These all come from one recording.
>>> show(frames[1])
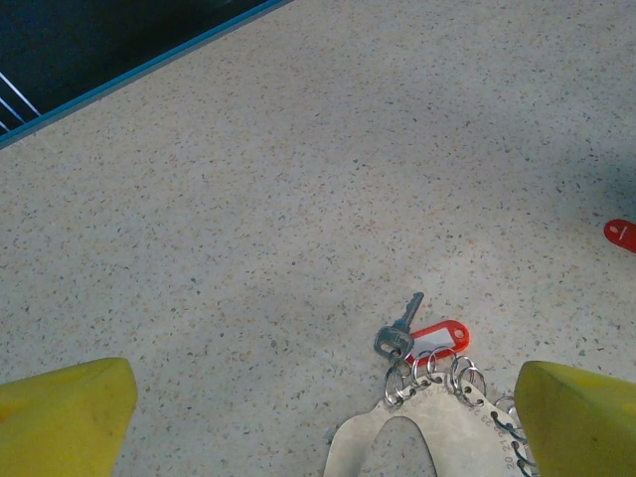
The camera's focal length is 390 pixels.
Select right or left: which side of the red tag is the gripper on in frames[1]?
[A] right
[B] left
[B]
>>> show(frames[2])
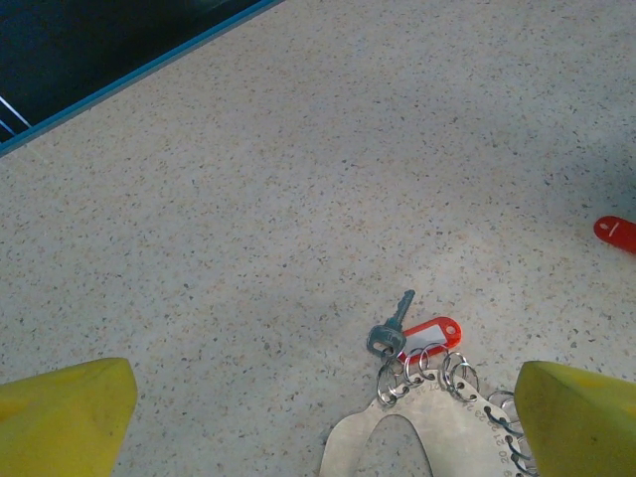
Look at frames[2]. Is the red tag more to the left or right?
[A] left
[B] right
[B]
